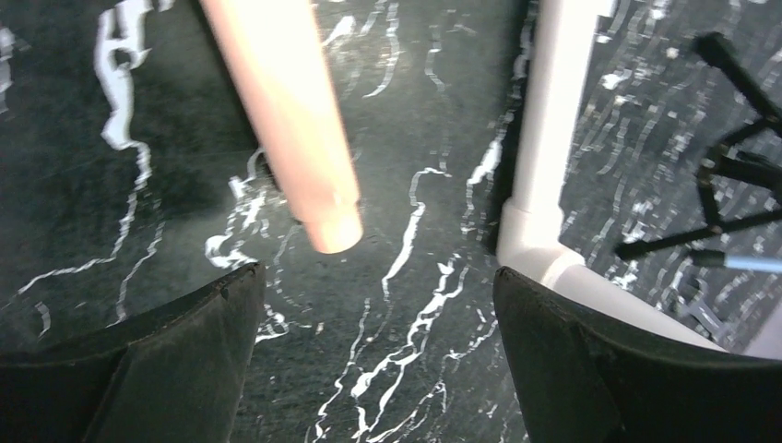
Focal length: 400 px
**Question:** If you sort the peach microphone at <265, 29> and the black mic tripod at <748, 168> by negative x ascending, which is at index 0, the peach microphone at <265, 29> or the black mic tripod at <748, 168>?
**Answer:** the black mic tripod

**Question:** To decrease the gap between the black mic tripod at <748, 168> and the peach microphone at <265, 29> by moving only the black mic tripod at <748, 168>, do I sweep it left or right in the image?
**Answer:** left

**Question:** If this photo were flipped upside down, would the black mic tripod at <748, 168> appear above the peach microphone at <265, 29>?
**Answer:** yes

